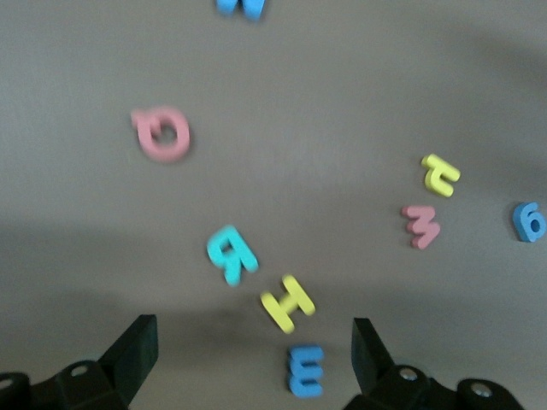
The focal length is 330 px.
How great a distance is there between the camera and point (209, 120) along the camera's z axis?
0.769 ft

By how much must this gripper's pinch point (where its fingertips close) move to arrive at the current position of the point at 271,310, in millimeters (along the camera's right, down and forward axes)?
(7, 11, 74)

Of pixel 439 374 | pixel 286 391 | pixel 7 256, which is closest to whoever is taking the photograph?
pixel 7 256

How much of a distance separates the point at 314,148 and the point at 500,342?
0.24m

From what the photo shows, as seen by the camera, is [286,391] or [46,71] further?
[286,391]

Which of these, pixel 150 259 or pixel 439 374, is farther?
pixel 439 374

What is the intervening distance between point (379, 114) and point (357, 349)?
0.19 meters

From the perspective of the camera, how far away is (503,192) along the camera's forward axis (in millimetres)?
291

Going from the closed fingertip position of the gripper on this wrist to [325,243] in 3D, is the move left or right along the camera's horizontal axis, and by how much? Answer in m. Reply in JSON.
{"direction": "right", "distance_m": 0.048}

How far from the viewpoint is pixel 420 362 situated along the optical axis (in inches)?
10.79

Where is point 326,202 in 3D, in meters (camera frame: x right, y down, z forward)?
(0.038, -0.005, 0.254)

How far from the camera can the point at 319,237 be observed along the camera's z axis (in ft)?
0.83

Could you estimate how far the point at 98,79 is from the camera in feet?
0.72

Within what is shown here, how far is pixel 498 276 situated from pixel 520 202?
0.226 feet

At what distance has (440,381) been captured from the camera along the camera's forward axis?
0.28 meters

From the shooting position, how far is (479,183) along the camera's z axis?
0.28 m

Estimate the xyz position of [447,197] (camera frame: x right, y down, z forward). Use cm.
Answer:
(14.4, -0.9, 27.8)

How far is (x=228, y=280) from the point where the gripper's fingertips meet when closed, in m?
0.07

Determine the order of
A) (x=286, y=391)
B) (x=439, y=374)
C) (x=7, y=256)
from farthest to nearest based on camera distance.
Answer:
(x=439, y=374) > (x=286, y=391) > (x=7, y=256)

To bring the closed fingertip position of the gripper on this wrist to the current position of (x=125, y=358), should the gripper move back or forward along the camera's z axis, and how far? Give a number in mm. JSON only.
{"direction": "back", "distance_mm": 45}

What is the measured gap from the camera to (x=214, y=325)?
0.24 m

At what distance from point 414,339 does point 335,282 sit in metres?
0.09

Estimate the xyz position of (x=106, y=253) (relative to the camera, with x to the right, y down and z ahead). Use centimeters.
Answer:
(-11.4, 3.0, 22.1)

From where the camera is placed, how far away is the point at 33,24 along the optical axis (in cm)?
20.9

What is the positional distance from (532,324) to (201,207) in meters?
0.31

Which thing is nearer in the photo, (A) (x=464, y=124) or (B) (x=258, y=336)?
(B) (x=258, y=336)
